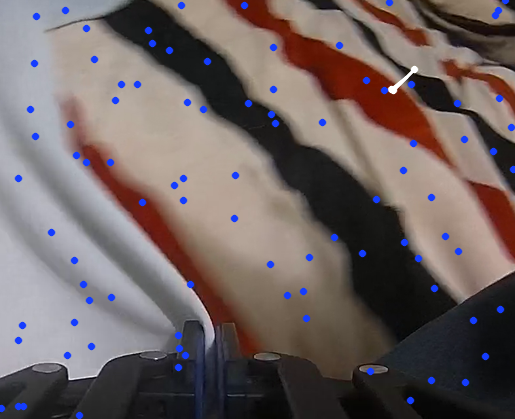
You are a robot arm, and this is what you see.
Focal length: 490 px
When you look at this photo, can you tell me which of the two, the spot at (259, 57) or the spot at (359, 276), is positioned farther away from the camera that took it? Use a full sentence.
Between the spot at (259, 57) and the spot at (359, 276), the more distant from the lens is the spot at (259, 57).

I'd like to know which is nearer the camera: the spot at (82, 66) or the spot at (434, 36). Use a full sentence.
Between the spot at (434, 36) and the spot at (82, 66), the nearer to the camera turns out to be the spot at (82, 66).

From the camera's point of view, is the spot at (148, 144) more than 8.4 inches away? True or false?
True.

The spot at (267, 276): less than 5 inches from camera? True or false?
False.

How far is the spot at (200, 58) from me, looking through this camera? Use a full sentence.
Looking through the camera, the spot at (200, 58) is about 18.9 inches away.

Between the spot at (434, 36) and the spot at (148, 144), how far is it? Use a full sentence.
The spot at (148, 144) and the spot at (434, 36) sit about 34.5 inches from each other.

